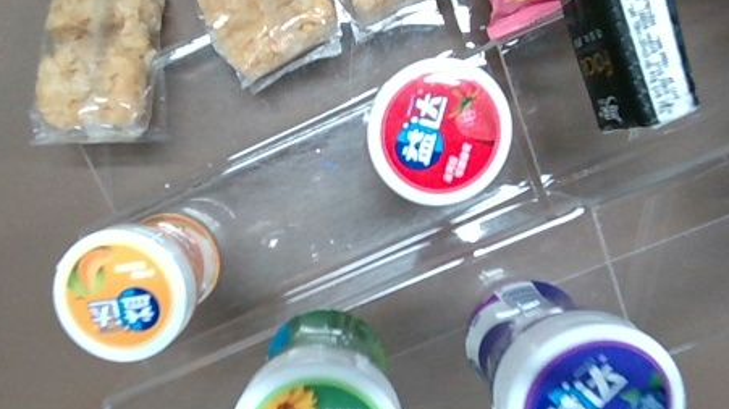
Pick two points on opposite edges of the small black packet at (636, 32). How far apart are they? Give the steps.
Actual span ≈ 4.6 cm
Edge pixels: (574, 48), (677, 22)
Span in pixels = √((677 - 574)² + (48 - 22)²) = 106 px
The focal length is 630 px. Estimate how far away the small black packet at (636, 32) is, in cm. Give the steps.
Distance = focal length × actual span / span in pixels = 630 × 4.6 / 106 = 27.3 cm
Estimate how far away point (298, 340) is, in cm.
22.6
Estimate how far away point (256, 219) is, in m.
0.412
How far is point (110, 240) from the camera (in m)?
0.246
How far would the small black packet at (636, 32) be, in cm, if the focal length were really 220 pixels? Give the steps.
Distance = focal length × actual span / span in pixels = 220 × 4.6 / 106 = 9.5 cm
